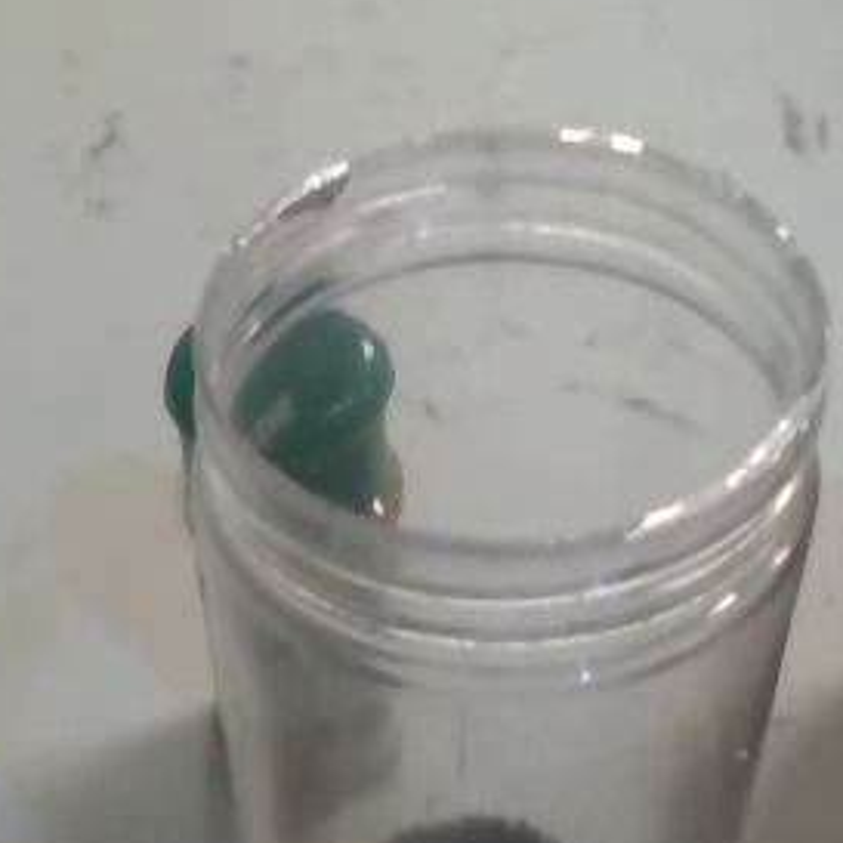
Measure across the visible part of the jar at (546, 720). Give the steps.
Actual size ≈ 5.9 cm
Edges: (221, 708), (761, 728)
Size in pixels = √((761 - 221)² + (728 - 708)²) = 540 px
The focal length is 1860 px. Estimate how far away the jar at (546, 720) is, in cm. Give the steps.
Distance = focal length · actual size / size in pixels = 1860 · 5.9 / 540 = 20.3 cm
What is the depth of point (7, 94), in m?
0.51
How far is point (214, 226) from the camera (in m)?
0.47
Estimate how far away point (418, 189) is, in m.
0.20
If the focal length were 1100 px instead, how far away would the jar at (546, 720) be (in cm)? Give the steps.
Distance = focal length · actual size / size in pixels = 1100 · 5.9 / 540 = 12.0 cm
